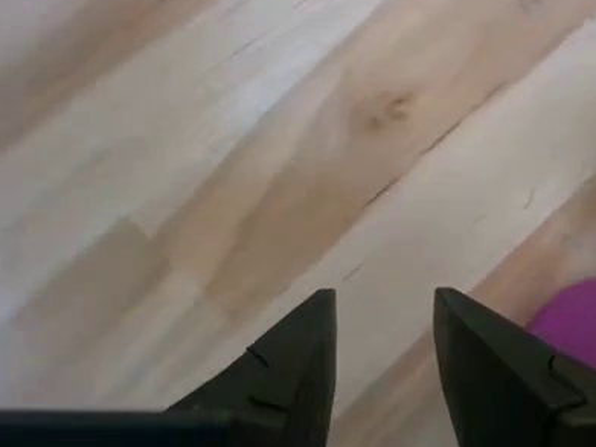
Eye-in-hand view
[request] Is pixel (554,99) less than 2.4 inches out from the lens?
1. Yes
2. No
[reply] 2. No
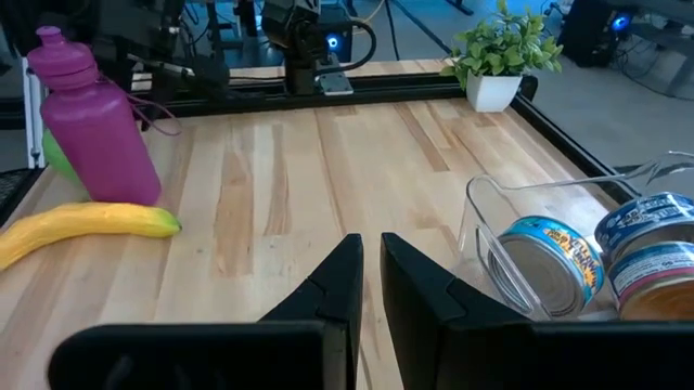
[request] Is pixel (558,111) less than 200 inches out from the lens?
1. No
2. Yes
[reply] 2. Yes
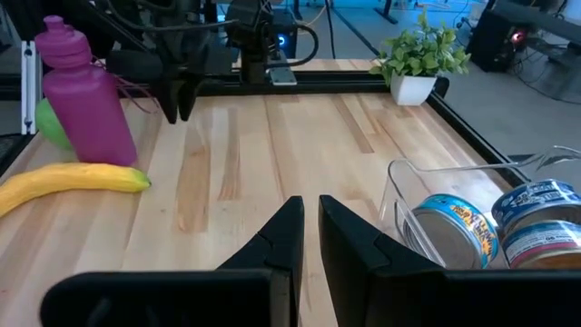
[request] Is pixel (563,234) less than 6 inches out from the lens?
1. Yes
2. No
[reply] 2. No
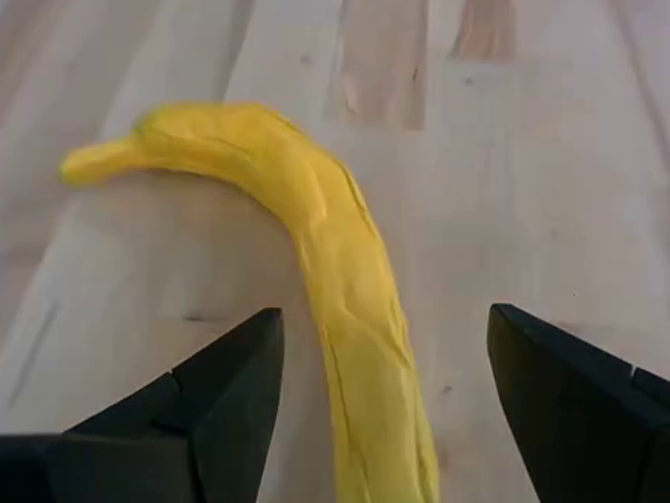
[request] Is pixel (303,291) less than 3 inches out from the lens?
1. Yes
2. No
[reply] 2. No
